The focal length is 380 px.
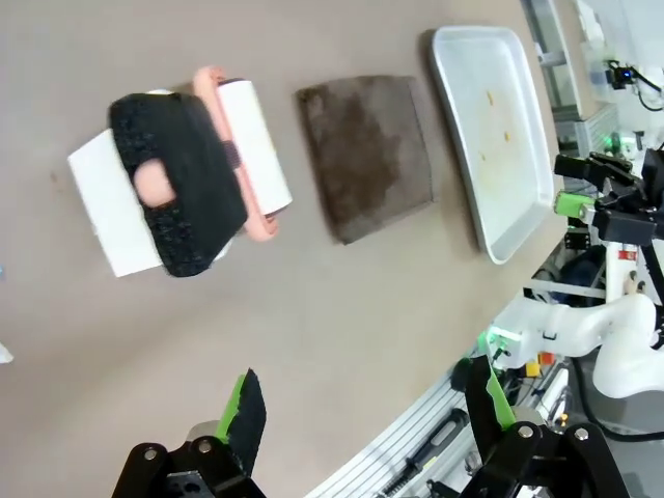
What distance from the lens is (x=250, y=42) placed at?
1.015 ft

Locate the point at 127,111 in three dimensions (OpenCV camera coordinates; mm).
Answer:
(-83, -58, 129)

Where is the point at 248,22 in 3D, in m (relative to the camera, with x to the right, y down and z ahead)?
(-0.080, -0.221, 0.305)

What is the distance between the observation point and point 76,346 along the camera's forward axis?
24.8 cm

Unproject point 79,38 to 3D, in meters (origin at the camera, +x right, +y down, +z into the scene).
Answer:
(-0.204, -0.175, 0.219)

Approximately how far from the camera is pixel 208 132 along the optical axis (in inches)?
7.65

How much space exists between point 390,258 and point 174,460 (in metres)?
0.373

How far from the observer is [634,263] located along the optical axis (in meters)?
1.641

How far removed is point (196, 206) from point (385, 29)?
0.376m

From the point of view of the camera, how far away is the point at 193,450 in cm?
8.6

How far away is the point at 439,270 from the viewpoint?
1.618 feet

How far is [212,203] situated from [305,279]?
0.663 ft

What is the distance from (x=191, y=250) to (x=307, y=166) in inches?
9.04

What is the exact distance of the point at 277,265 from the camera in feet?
1.152

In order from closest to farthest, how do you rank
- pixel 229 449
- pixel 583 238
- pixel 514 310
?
pixel 229 449 → pixel 514 310 → pixel 583 238

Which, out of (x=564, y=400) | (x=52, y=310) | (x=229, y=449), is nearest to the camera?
(x=229, y=449)

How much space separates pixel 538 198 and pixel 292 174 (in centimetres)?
54.8

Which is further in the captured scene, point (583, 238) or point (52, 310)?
point (583, 238)

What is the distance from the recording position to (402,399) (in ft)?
1.570

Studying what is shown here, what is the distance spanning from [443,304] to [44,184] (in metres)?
0.484

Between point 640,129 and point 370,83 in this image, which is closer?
point 370,83

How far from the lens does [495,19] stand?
21.86 inches

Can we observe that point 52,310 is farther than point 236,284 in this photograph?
No
